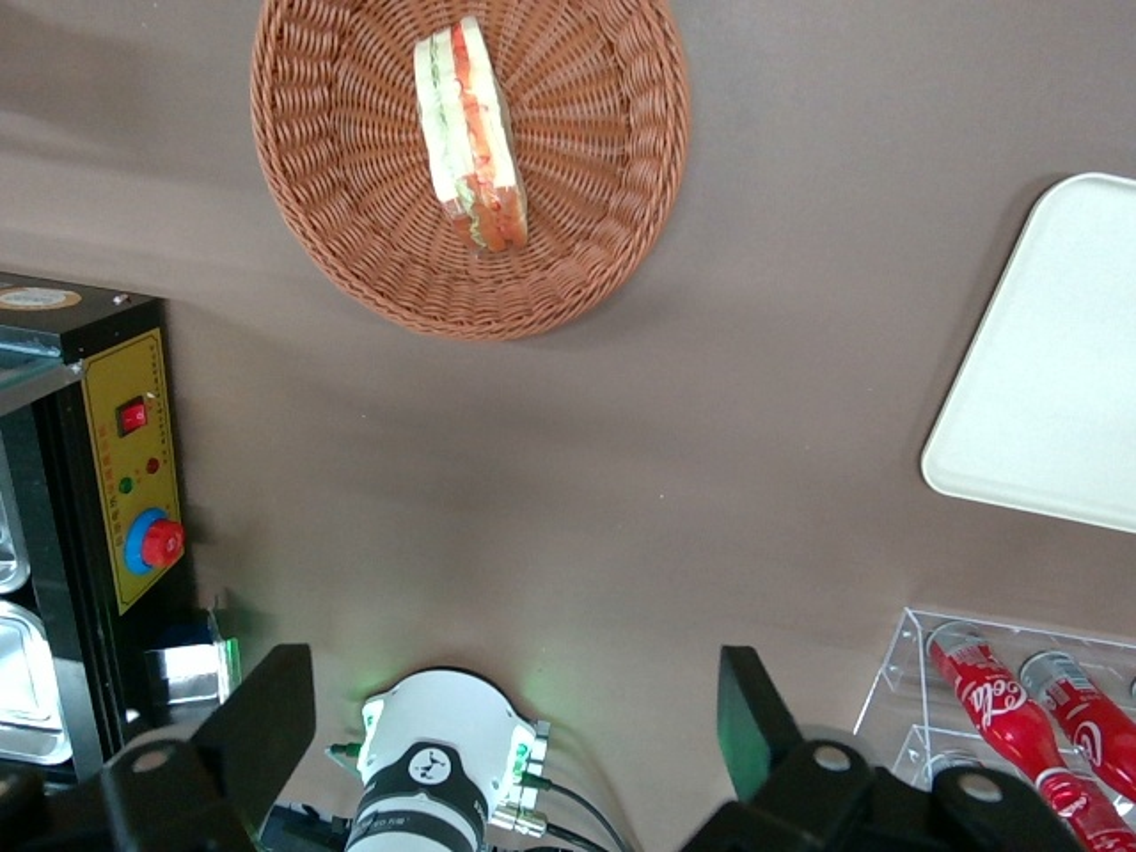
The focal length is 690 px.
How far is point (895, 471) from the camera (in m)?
0.601
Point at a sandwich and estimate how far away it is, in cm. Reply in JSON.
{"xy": [473, 134], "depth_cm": 42.2}
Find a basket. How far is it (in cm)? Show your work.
Position in the image: (339, 196)
Opposite edges: (263, 170), (684, 170)
Size in pixels = 684 - 263 = 421 px
True size ≈ 29.4 cm
Distance from the camera = focal length · true size / size in pixels = 690 · 29.4 / 421 = 48.2 cm
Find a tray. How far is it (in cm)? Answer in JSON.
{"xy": [1065, 373], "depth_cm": 55.3}
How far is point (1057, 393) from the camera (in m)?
0.561
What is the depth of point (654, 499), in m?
0.631
